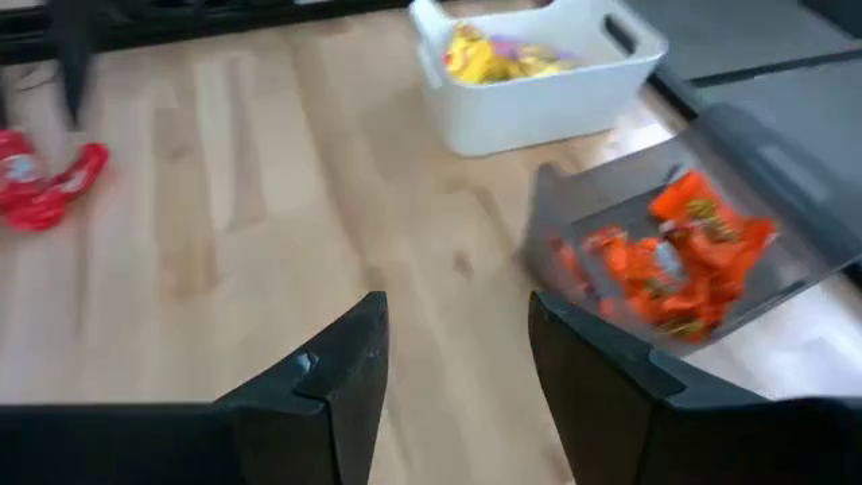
Operator: distance gripper fingertips→the white bin @ (525,112)? Tell me briefly.
Robot: About 28.7 cm straight-line.
